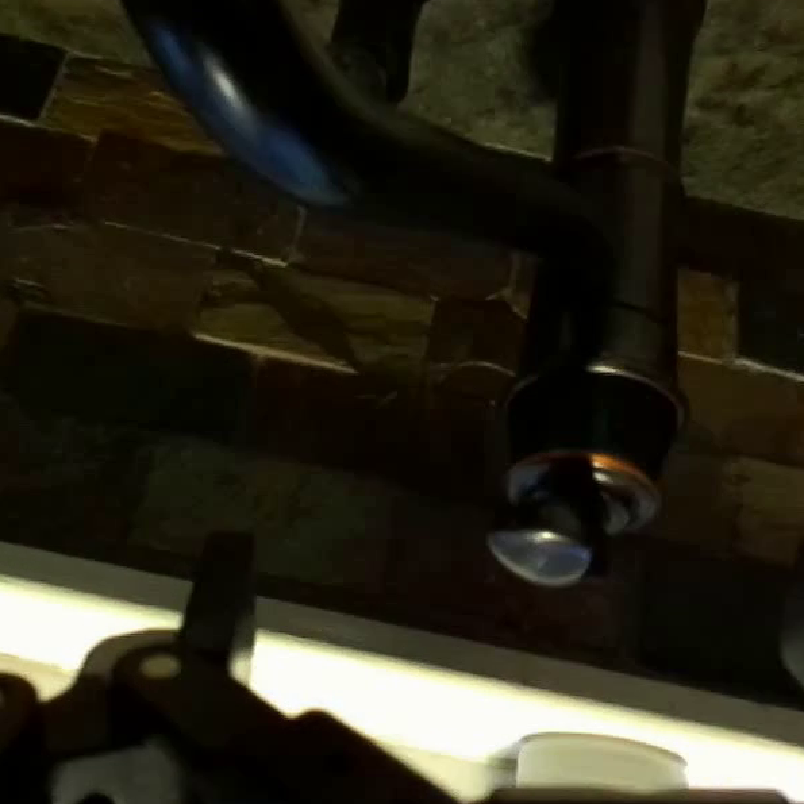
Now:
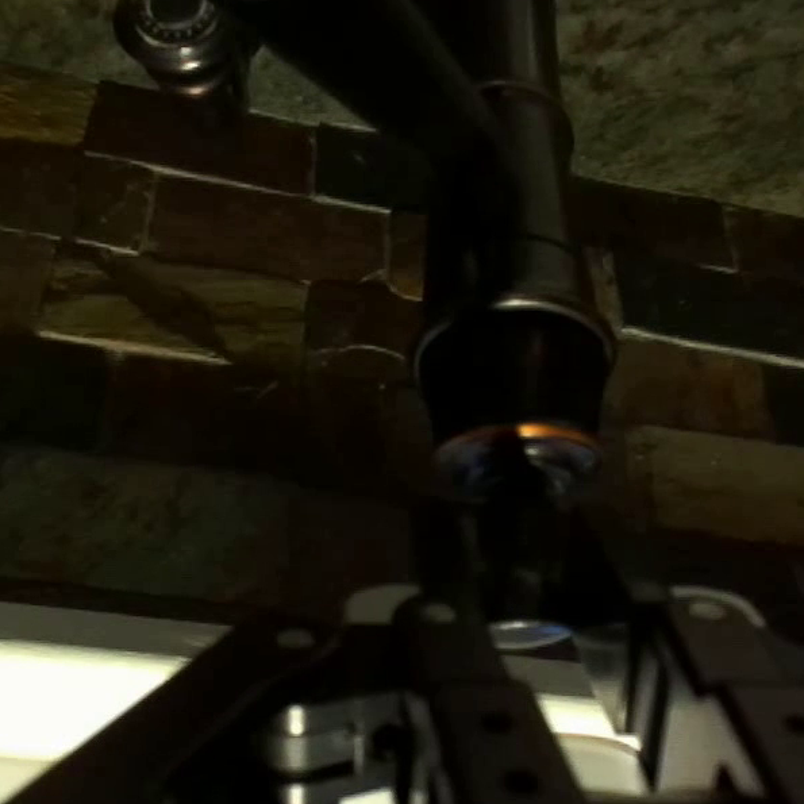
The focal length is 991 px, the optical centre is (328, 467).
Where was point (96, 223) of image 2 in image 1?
[253, 235]
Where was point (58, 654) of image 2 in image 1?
hidden
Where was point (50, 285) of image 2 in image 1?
[208, 292]
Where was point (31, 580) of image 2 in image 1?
[170, 553]
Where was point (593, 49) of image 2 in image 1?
[736, 88]
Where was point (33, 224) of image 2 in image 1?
[197, 234]
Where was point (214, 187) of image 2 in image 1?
hidden
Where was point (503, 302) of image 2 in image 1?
[586, 366]
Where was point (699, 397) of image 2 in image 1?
[803, 433]
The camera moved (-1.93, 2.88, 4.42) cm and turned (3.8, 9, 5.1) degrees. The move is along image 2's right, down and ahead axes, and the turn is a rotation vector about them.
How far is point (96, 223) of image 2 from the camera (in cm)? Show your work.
In image 1: (253, 235)
Lens distortion: small
Without the rotation = (253, 235) rotated by (-3.8, -9, -5.1) degrees = (78, 313)
Disparity in y = 313 - 223 = 90 px
Pixels from centre = 313 - 467 = -154 px
Depth = (focal length · move down - pixels from centre · move ahead) / disparity = (991 · 2.88 - (-154) · 4.42) / 90 = (2854.08 - (-680.68)) / 90 = 3534.76 / 90 = 39.3 cm
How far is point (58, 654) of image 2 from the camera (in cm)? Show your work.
In image 1: hidden, so can't triangulate
Estimated depth ≈ 28.2 cm
